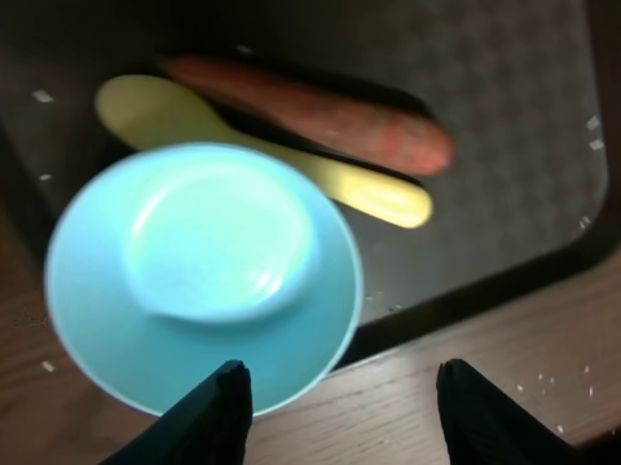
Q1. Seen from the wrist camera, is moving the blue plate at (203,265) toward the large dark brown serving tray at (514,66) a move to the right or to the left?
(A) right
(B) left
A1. A

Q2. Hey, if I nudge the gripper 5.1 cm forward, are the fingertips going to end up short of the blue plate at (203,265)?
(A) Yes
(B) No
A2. A

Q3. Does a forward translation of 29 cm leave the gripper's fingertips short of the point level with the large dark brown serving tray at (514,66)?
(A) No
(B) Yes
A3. A

